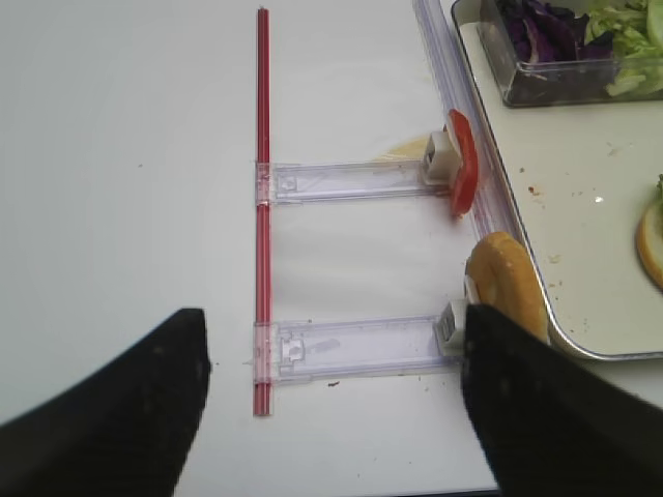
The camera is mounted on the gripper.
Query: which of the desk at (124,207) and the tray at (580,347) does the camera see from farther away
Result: That's the desk.
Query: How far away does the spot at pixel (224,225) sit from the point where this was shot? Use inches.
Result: Close to 15.1 in.
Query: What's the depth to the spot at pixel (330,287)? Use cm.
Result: 35.5 cm or so.
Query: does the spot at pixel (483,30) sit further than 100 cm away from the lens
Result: Nope.
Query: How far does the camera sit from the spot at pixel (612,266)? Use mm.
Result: Estimated at 363 mm.
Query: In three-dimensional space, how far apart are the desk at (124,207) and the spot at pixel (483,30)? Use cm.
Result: Straight line: 36.4 cm.
